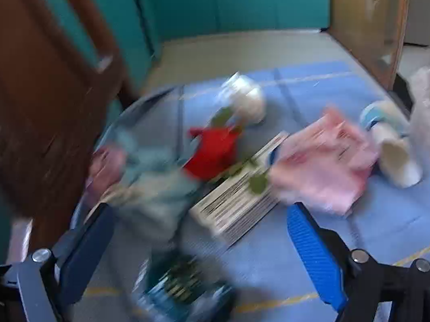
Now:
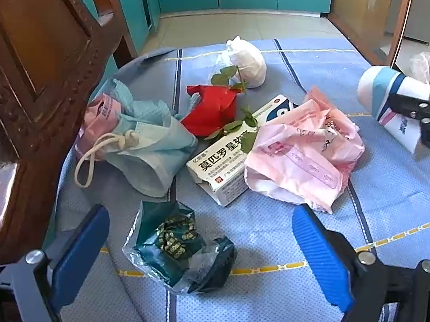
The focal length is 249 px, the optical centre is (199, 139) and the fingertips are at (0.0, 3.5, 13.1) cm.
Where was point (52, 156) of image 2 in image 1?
[62, 207]
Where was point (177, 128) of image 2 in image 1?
[179, 176]
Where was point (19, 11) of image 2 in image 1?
[13, 60]
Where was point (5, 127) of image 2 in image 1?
[16, 189]
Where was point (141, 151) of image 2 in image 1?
[146, 202]
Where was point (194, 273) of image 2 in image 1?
[200, 313]
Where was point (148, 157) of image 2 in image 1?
[153, 207]
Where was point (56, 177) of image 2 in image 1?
[67, 226]
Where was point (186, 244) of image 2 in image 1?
[190, 289]
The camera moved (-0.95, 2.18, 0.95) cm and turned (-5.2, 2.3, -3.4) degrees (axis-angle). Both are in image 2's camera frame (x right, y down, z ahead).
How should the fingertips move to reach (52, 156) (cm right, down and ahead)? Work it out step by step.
Same point in image 1: (62, 207)
Lens distortion: too large to triangulate
Depth ≈ 16.3 cm
Right of the camera ≈ -11.1 cm
Down from the camera ≈ 1.3 cm
From the fingertips = (right, down, depth) - fingertips = (-11.1, 1.3, 16.3) - (0.0, 3.5, 13.1) = (-11.1, -2.2, 3.2) cm
Between the fingers? no
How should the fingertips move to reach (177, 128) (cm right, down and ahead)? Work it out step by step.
Same point in image 1: (179, 176)
Lens distortion: small
Corrected for the turn = (179, 176) rotated by (5.2, -2.3, 3.4) degrees = (168, 152)
Parallax in y = 152 - 128 = 24 px
Pixels from centre = 152 - 139 = 13 px
Depth = (focal length · move down - pixels from centre · move ahead) / parallax = (249 · 2.18 - 13 · 0.95) / 24 = (542.82 - 12.35) / 24 = 530.47 / 24 = 22.1 cm
Right of the camera = (x - centre x) · depth / focal length = (177 - 199) · 22.1 / 249 = -2.0 cm
Down from the camera = (y - centre y) · depth / focal length = (128 - 139) · 22.1 / 249 = -1.0 cm
From the fingertips = (right, down, depth) - fingertips = (-2.0, -1.0, 22.1) - (0.0, 3.5, 13.1) = (-2.0, -4.5, 9.0) cm
Between the fingers? no
